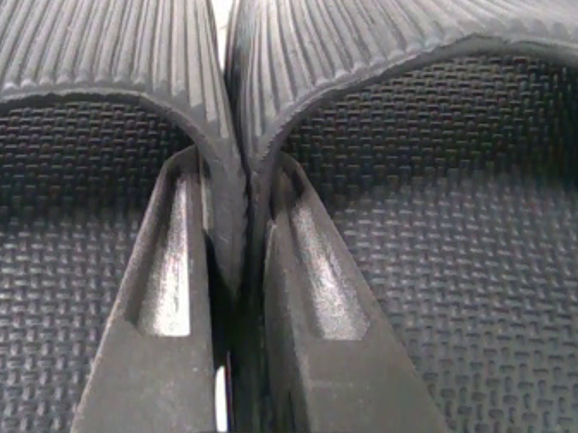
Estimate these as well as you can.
What's the camera depth reading for pixel (360, 138)? No need to be exact.
146 mm
What's the camera depth reading for pixel (463, 117)? No need to be exact.
160 mm
What's the camera depth reading for pixel (537, 177)? No need to be exact.
154 mm
What's the camera depth reading for pixel (437, 165)? No need to be exact.
152 mm
What's the camera depth reading for pixel (449, 150)? No need to be exact.
155 mm
What's the camera depth reading for pixel (405, 141)? No need to be exact.
152 mm
How far from the camera would you say pixel (30, 162) is? No need to be exact.
116 mm
